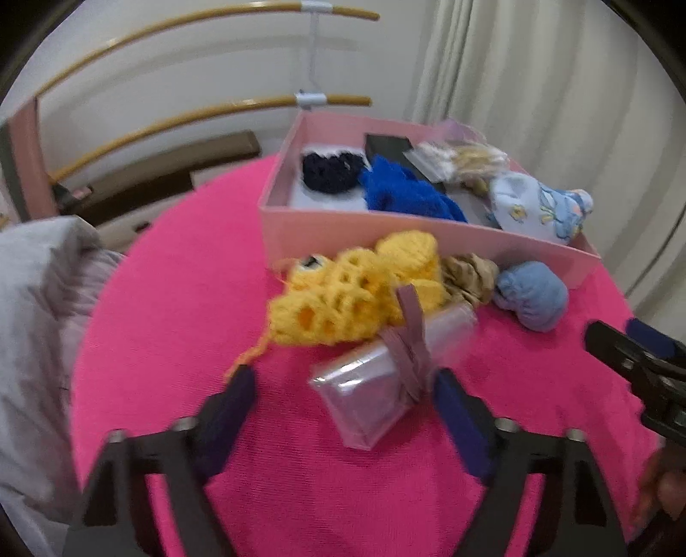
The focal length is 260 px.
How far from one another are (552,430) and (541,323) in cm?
6.4

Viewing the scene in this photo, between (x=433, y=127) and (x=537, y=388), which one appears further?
(x=433, y=127)

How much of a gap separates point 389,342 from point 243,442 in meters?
0.075

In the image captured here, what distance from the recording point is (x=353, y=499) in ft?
0.284

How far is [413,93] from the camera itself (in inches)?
52.14

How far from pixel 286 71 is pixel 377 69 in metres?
0.509

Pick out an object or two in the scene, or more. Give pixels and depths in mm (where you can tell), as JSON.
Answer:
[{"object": "grey quilt", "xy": [34, 326]}, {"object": "yellow crochet toy", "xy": [343, 296], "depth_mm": 101}, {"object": "dark scrunchie", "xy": [328, 172], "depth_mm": 217}, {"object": "pink box", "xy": [384, 230], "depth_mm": 132}, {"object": "mauve ribbon", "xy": [409, 357], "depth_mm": 95}]

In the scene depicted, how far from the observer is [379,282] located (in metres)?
0.105

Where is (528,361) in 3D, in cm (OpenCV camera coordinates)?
(11.0, 4.1, 13.0)

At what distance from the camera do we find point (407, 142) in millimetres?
255

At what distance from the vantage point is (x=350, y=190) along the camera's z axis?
22.7 cm

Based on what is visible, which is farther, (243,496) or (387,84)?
(387,84)

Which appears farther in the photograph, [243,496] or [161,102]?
[161,102]

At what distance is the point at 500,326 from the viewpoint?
5.71 inches

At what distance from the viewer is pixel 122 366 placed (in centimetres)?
11.2

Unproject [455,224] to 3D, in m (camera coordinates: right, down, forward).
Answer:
(0.058, -0.034, 0.127)

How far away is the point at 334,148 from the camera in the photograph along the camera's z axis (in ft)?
1.013

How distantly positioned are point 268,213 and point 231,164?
1204mm
